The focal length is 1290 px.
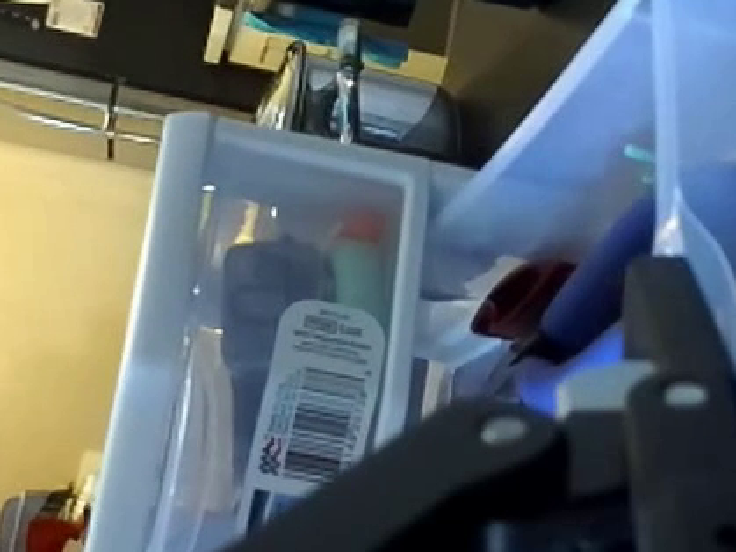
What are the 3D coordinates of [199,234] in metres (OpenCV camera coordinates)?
(-0.043, -0.011, 0.338)

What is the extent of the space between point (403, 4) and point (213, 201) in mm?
2645

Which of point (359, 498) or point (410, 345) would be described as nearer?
point (359, 498)

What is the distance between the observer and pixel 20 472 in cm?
390.6

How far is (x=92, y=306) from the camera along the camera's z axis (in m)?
3.998

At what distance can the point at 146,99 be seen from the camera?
11.830ft

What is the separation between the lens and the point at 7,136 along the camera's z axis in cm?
396.8

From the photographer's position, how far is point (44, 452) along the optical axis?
392.7 cm

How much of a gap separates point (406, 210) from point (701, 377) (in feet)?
0.714

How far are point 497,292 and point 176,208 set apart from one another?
86 mm

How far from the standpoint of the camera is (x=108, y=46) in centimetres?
359.8

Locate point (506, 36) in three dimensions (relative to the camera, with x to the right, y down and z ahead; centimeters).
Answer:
(8.5, -14.6, 77.1)

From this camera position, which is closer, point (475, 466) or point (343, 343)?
point (475, 466)

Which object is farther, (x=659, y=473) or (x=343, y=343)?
(x=343, y=343)

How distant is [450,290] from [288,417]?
5.5 centimetres

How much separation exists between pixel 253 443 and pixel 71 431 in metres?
3.723

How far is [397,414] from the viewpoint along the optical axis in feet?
1.110

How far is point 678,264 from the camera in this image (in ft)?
0.522

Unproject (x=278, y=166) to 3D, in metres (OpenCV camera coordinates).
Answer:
(-0.023, -0.029, 0.341)

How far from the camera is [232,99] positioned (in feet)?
11.898

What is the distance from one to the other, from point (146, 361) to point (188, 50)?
336.7cm
